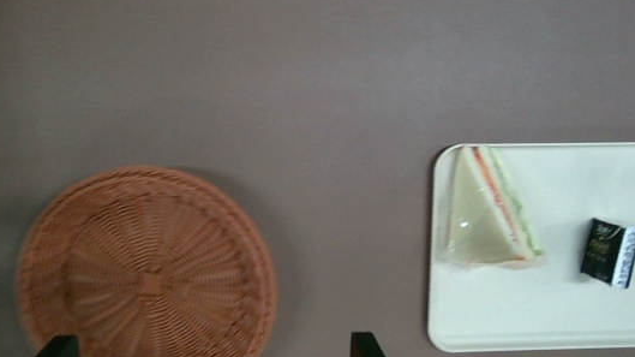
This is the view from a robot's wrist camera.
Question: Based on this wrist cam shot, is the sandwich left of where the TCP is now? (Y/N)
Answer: N

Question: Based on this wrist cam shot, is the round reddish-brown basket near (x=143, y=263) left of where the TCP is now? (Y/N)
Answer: Y

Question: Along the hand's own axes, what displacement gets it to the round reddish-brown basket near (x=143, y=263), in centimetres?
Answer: 14.7 left, 11.1 down, 38.9 forward

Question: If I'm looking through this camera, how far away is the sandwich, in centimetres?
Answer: 52.9

